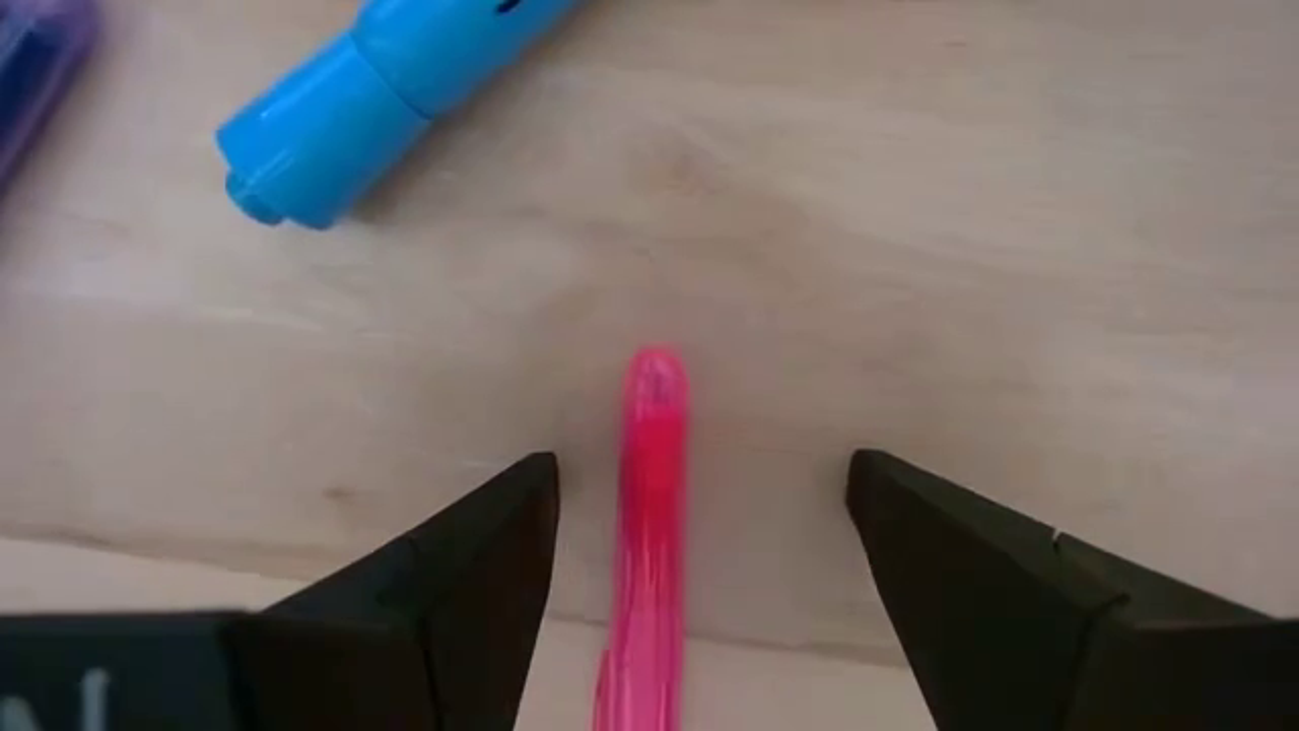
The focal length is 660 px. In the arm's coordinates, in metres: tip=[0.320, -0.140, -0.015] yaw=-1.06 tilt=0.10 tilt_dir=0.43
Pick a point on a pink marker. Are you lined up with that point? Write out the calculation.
Pink marker: at (650, 530)
Where the gripper would land: (715, 485)
Offset right in the image ≈ -0.011 m
Offset up in the image ≈ -0.005 m
Image right, in the arm's axes = (cos(yaw), sin(yaw)) = (cos(-1.06), sin(-1.06)) = (0.489, -0.872)
Image up, in the arm's axes = (-sin(yaw), cos(yaw)) = (0.872, 0.489)
Move = offset right × image right + offset up × image up = -0.011 × (0.489, -0.872) + (-0.005) × (0.872, 0.489) = (-0.010, 0.007) m
New position = tip + move = (0.320, -0.140) + (-0.010, 0.007) = (0.310, -0.133) m
Distance to move = √((-0.010)² + 0.007²) = 0.012 m
Lined up (within 0.02 m)? 0.012 < 0.02, so yes
